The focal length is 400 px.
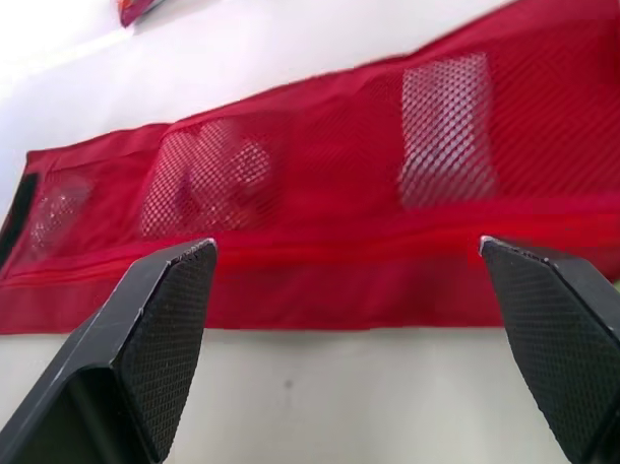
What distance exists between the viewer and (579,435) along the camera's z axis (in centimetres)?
6.6

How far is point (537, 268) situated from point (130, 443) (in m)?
0.079

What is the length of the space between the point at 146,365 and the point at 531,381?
0.074 meters

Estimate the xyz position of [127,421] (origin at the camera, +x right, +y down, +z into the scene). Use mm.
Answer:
(-28, 29, 60)

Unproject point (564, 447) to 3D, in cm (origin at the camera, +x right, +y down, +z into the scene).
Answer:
(4.5, 3.8, 7.0)

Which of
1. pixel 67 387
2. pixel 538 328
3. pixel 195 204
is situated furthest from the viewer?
pixel 195 204

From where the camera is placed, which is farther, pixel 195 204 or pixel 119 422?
pixel 195 204

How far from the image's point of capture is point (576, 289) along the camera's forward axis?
68mm

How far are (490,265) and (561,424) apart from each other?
0.128 feet

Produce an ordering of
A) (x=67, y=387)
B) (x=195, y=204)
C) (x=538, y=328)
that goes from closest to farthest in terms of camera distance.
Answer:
(x=67, y=387)
(x=538, y=328)
(x=195, y=204)

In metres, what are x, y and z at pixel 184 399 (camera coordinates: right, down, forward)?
(-0.025, 0.033, 0.077)

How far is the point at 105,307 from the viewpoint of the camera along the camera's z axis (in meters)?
0.065

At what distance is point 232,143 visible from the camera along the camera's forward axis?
0.834 feet

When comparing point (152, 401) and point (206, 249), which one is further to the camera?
point (206, 249)

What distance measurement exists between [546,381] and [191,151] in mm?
239

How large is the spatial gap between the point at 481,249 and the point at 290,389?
0.392 feet

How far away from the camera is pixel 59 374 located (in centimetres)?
5.4

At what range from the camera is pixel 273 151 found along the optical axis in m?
0.244

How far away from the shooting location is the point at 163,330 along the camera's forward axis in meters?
0.068

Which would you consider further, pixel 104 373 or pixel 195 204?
pixel 195 204

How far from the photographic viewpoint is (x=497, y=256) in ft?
0.312

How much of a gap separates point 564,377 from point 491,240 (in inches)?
1.48

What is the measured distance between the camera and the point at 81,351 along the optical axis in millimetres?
57
